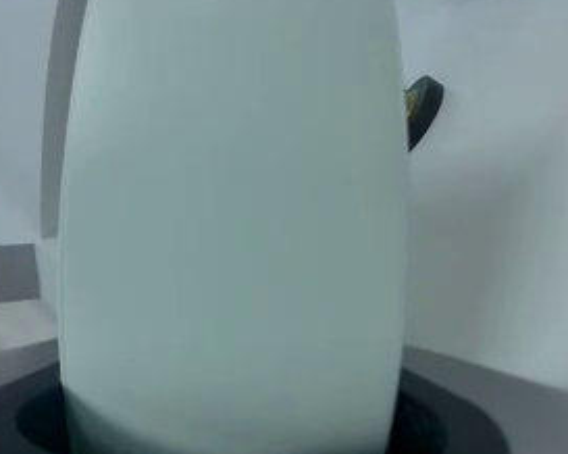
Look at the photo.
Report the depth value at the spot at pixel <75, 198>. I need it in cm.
5.9
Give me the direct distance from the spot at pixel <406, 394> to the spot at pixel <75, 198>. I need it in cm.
9.1
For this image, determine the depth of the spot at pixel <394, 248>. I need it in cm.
6.9
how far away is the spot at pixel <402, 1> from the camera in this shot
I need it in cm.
48.1
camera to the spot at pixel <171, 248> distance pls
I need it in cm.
6.2
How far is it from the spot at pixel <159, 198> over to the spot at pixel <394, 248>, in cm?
5.1
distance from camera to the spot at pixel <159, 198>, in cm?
6.1
